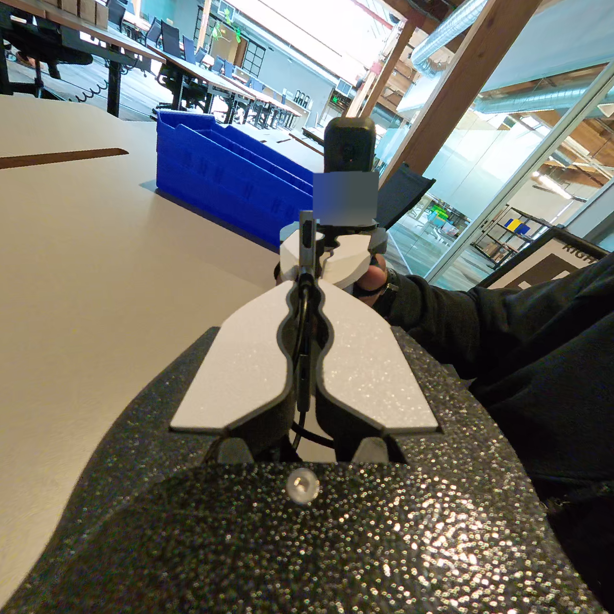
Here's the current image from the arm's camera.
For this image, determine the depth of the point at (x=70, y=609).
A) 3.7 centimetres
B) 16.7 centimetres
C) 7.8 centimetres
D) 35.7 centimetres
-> A
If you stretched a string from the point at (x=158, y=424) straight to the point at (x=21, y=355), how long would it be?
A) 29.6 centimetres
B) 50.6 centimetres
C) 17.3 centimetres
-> C
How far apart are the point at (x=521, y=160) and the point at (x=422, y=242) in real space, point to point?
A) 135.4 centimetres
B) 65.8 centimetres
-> A
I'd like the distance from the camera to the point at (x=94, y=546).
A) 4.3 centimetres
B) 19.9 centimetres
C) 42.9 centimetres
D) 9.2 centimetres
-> A
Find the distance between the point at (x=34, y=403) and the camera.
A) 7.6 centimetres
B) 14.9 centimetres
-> B
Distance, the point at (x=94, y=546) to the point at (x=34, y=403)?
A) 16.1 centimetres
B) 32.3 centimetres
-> A
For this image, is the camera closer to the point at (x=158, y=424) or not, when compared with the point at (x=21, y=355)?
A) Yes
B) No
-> A
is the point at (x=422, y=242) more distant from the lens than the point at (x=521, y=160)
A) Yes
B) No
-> A
